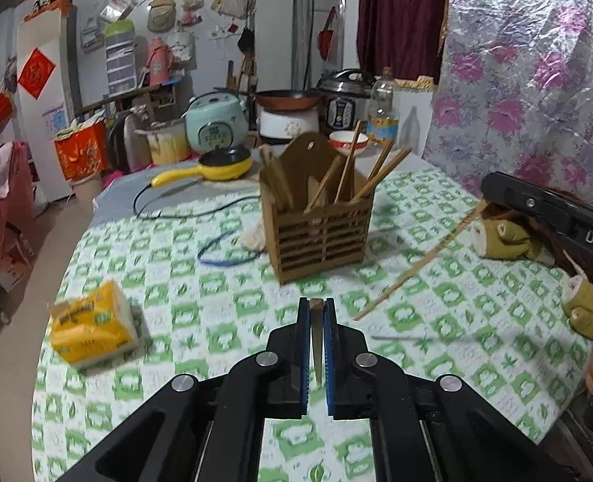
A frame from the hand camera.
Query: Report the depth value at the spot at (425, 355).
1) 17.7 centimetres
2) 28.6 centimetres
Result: 2) 28.6 centimetres
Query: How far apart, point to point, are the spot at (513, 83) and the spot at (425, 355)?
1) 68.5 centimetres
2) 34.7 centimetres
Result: 1) 68.5 centimetres
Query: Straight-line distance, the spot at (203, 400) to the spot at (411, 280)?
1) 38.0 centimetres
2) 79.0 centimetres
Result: 1) 38.0 centimetres
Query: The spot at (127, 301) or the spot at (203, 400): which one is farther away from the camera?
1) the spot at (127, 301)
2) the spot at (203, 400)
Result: 1) the spot at (127, 301)
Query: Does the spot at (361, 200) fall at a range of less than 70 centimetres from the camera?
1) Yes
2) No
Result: 1) Yes
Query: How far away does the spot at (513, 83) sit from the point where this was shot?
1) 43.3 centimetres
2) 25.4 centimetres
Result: 1) 43.3 centimetres
